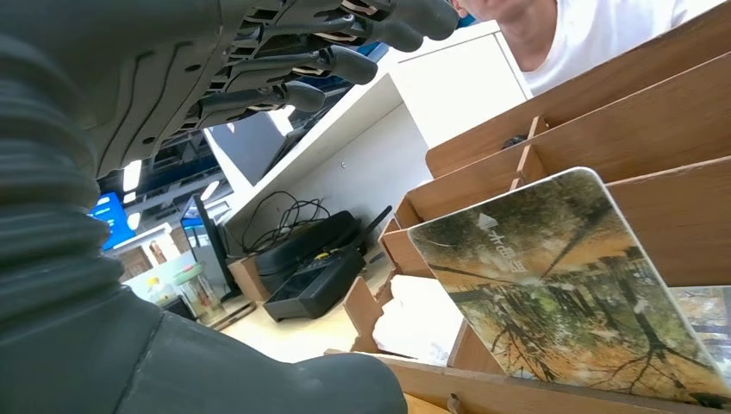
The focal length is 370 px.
### Depth to pixel [520, 195], please. Give it in inches. Digits only.
2.6

### Which is further off, pixel [574, 385] or pixel [549, 188]?
pixel [574, 385]

### From the camera, how far is pixel [461, 36]? Give it in inches. Digits only.
14.8

